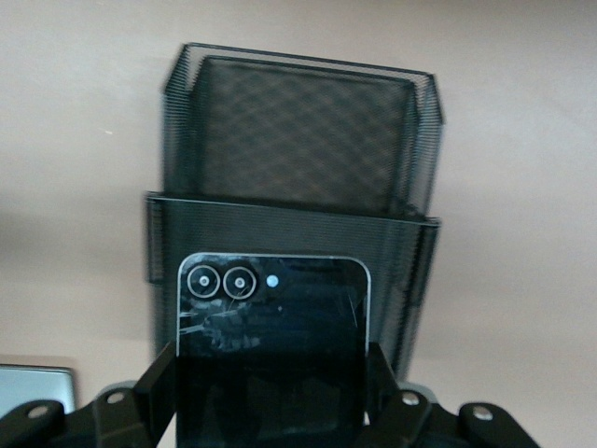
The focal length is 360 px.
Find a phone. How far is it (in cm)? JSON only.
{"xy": [272, 340], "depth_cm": 14.0}
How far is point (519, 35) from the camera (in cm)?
41.4
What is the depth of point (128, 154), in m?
0.44
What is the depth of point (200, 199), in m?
0.31
